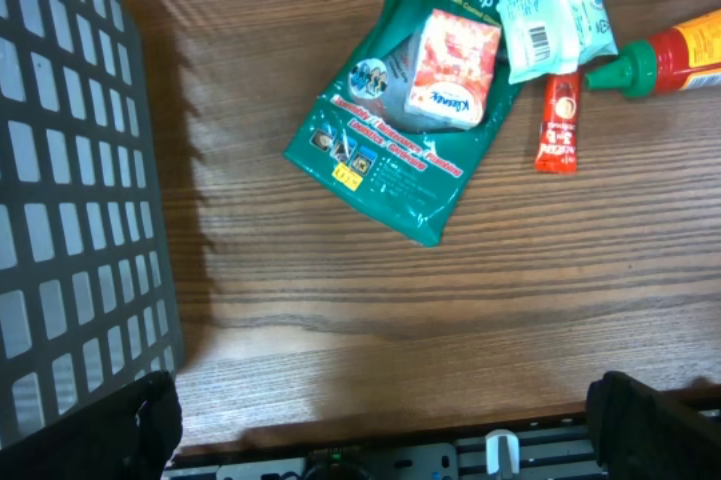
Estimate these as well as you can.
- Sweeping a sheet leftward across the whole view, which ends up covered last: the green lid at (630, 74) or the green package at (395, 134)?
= the green package
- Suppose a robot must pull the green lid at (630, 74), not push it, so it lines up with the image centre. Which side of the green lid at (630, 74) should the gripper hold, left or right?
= left
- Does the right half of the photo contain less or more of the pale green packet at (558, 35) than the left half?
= more
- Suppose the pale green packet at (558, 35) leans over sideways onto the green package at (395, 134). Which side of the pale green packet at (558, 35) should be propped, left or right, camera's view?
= left
